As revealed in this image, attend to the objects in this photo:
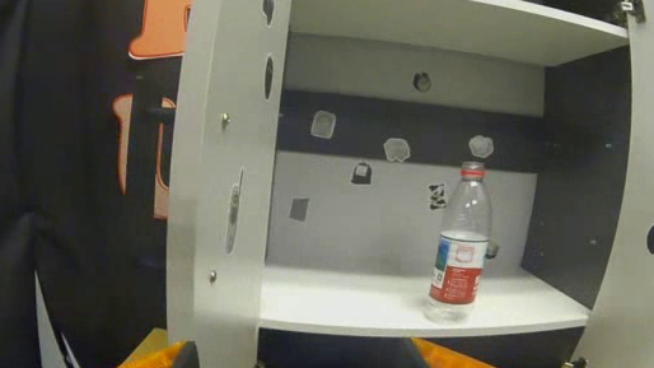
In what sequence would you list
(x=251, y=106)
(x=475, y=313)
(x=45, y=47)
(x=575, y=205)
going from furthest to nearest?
(x=45, y=47) > (x=575, y=205) > (x=475, y=313) > (x=251, y=106)

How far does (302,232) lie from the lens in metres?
0.715

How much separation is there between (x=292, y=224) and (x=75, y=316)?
0.690 m

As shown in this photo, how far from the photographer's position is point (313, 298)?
525 mm

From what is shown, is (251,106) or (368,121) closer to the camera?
(251,106)

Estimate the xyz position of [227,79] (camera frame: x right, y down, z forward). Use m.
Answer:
(-0.053, -0.063, 0.206)

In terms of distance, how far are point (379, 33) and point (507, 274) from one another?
53.4cm

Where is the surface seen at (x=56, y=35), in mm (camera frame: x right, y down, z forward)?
(-660, -402, 772)

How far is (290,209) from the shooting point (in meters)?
0.708

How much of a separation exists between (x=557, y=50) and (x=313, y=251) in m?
0.573

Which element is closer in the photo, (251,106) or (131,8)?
(251,106)

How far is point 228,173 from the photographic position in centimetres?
23.6

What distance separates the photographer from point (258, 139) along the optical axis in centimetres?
32.3

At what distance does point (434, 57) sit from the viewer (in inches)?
26.92

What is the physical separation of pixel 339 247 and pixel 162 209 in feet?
1.381

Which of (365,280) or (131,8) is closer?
(365,280)

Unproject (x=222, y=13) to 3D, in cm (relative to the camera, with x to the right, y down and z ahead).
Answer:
(-5.0, -9.3, 17.6)

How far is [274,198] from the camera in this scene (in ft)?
2.308

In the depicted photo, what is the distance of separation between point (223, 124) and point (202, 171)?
0.133 ft

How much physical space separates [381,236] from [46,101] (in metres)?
0.835

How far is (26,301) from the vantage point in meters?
0.733

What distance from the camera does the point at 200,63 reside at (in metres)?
0.174

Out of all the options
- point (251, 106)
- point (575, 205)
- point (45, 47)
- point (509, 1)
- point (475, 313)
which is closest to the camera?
point (251, 106)
